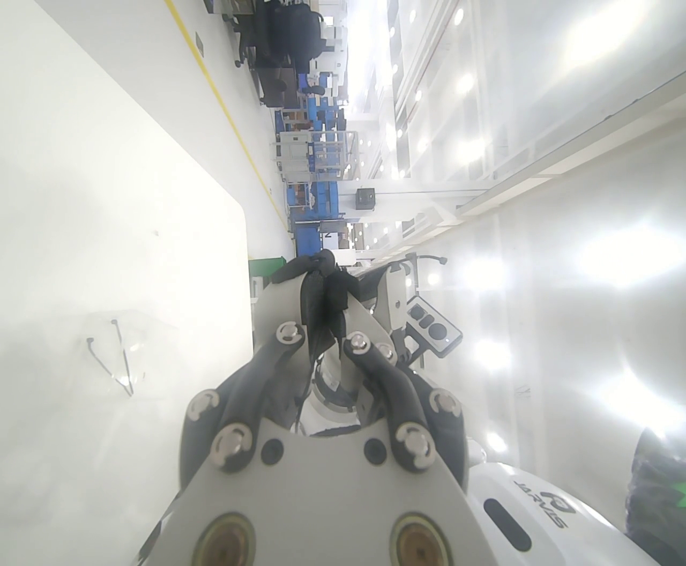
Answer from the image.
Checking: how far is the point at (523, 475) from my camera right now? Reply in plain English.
From where the picture was taken, the point at (523, 475) is about 38.0 centimeters away.

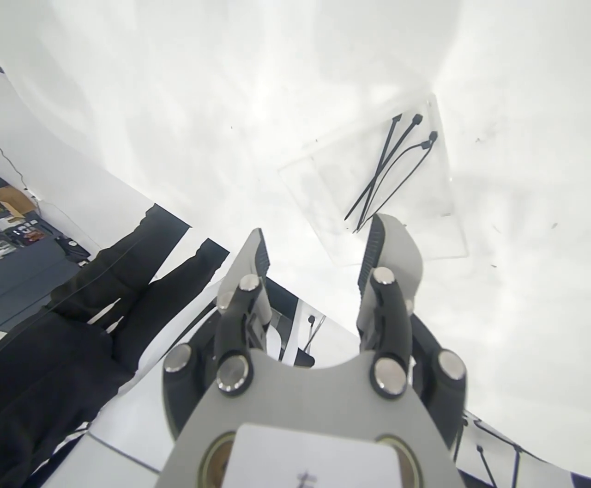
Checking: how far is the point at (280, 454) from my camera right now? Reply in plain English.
From where the picture was taken, the point at (280, 454) is about 4.3 centimeters away.

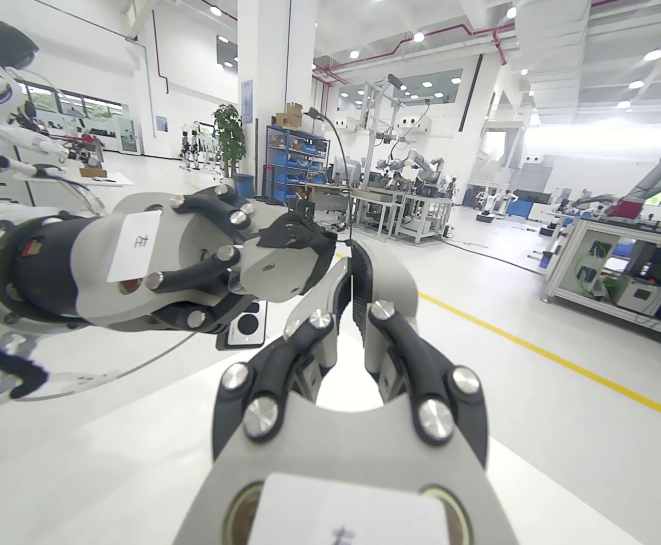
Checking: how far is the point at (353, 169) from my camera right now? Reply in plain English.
From where the picture was taken, the point at (353, 169) is about 430.5 centimeters away.

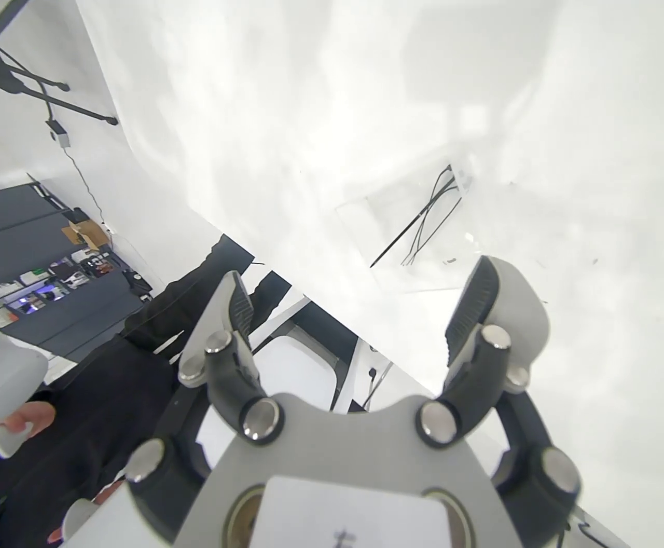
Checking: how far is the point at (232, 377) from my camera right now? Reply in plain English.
From where the picture was taken, the point at (232, 377) is about 7.0 centimeters away.

